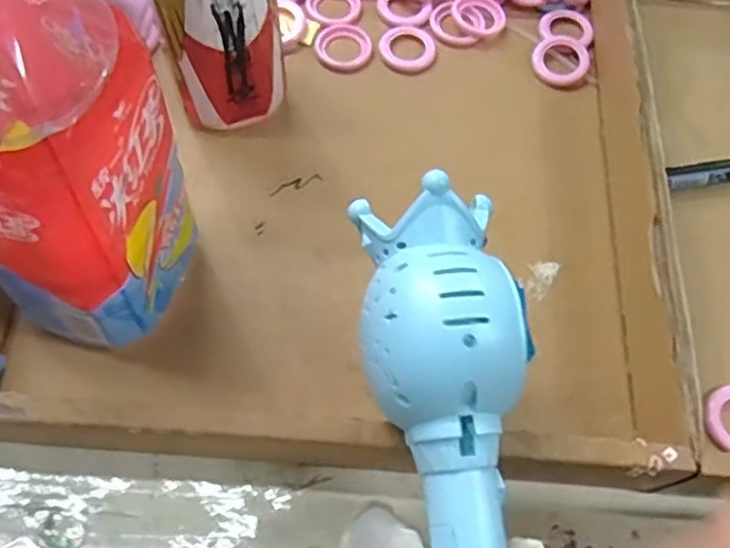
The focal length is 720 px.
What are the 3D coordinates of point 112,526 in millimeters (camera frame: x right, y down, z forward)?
(-121, 121, 342)

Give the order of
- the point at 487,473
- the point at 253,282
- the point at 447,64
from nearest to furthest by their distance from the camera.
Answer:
1. the point at 487,473
2. the point at 253,282
3. the point at 447,64

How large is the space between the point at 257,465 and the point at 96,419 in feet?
0.285

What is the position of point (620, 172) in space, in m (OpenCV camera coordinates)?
(0.156, -0.062, 0.438)

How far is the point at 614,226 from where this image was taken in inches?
16.75

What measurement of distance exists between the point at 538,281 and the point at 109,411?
0.239 metres

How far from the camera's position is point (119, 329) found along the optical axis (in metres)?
0.345

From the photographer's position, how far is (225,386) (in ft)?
1.204

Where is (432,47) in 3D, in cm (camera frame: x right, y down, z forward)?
(4.5, -15.1, 47.8)

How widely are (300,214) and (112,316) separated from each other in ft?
0.426

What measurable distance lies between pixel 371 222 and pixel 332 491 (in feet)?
0.461

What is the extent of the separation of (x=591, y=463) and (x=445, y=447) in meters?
0.082

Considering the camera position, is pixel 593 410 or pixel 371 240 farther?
pixel 593 410

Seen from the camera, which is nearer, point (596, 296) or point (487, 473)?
point (487, 473)

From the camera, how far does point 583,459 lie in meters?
0.315

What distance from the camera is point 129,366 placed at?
37.0 centimetres

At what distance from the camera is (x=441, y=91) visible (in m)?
0.466

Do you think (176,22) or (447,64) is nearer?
(176,22)

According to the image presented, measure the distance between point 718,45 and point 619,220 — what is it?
0.170 m

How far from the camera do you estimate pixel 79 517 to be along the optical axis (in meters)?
0.341

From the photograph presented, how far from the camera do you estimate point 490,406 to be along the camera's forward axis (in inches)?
10.91

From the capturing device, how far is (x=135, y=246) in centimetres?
31.5

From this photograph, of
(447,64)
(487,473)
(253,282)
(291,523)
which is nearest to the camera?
(487,473)
